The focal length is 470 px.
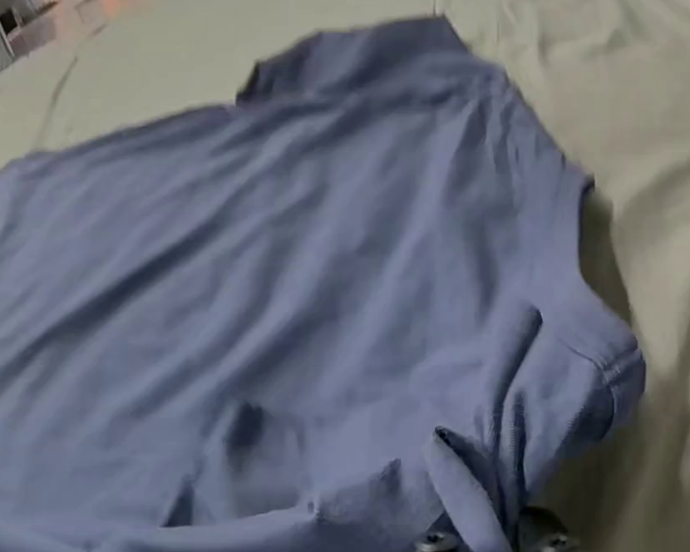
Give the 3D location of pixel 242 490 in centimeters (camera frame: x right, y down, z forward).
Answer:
(-5.2, 9.4, 20.1)

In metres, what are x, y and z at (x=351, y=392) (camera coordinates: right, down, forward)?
(0.002, 0.055, 0.221)

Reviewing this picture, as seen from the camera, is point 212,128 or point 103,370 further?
point 212,128

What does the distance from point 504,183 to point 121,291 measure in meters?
0.267

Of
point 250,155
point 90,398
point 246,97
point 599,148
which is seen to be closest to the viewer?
point 90,398

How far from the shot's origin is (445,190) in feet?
0.959

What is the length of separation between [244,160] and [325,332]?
7.39 inches

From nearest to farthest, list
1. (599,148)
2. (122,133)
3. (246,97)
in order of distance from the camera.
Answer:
1. (599,148)
2. (246,97)
3. (122,133)

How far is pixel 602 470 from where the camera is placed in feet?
0.546

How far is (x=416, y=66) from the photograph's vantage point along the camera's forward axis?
402 millimetres

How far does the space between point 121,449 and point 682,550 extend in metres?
0.278

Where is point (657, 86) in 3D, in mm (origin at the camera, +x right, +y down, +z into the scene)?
(260, -178, 331)

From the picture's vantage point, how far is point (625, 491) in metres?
0.157

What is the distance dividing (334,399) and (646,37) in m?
0.475

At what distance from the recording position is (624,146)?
28.9 centimetres

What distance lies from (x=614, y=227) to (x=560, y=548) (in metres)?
0.228

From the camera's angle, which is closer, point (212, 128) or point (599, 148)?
point (599, 148)

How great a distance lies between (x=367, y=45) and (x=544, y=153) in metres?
0.214

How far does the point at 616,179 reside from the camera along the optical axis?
0.889ft

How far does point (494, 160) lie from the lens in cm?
30.0

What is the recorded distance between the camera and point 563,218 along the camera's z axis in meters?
0.240

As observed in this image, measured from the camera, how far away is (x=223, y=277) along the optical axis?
0.298 meters

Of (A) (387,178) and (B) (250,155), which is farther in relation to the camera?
(B) (250,155)
